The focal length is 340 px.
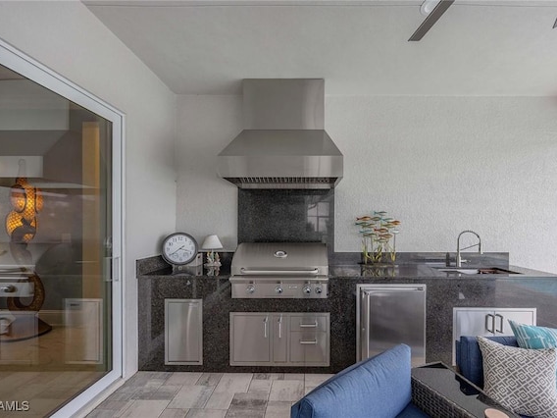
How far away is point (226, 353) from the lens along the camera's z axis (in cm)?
292

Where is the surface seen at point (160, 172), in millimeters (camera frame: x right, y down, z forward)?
(-1148, -357, 3328)

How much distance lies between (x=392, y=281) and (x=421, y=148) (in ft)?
5.09

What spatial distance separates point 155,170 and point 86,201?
1027 millimetres

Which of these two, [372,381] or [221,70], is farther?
[221,70]

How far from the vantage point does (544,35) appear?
2413mm

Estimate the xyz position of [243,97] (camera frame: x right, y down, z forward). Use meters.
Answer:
(-0.32, -1.03, 3.19)

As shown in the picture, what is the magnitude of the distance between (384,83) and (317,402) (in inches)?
116

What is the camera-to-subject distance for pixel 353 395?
1.33 metres

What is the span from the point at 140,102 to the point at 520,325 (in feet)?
10.2

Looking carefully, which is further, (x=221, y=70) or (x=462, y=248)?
(x=462, y=248)

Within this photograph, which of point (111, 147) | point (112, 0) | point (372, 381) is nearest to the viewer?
point (372, 381)

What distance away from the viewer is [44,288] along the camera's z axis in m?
1.84

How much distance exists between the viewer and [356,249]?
361 cm

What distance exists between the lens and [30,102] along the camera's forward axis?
1738 mm

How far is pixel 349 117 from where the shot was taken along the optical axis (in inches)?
143

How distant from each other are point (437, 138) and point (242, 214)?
219 centimetres

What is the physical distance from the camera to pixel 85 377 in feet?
7.38

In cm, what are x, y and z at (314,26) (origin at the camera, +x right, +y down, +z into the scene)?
(24, -122, 230)

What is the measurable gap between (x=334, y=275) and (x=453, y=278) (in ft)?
3.15

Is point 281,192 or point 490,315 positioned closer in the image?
point 490,315

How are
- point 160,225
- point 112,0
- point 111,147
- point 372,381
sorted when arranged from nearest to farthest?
point 372,381 → point 112,0 → point 111,147 → point 160,225

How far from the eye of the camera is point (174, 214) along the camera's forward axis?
3639 mm
